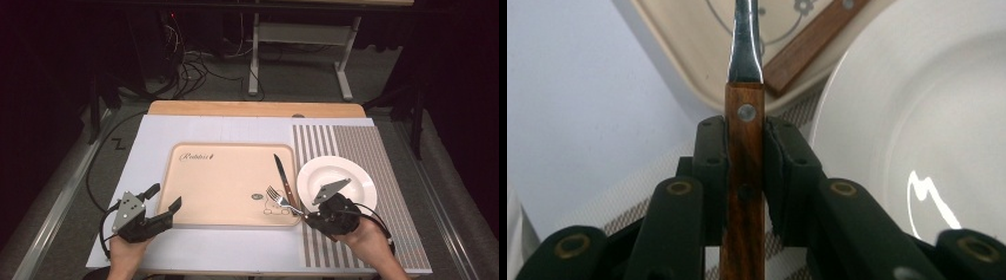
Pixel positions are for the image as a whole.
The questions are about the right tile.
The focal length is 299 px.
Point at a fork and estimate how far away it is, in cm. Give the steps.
Location: (745, 128)
Endpoints: (728, 134), (762, 134)
Size in pixels = 762 - 728 = 34 px
Physical size ≈ 1.1 cm
Depth = focal length * physical size / size in pixels = 299 * 1.1 / 34 = 9.7 cm
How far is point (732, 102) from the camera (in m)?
0.09
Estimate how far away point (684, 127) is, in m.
0.16
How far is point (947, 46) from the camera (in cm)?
13.2
